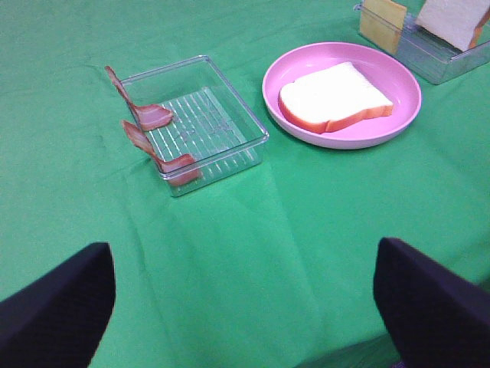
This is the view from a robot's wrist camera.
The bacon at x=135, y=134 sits 393 mm from the camera.
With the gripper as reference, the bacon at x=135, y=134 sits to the left.
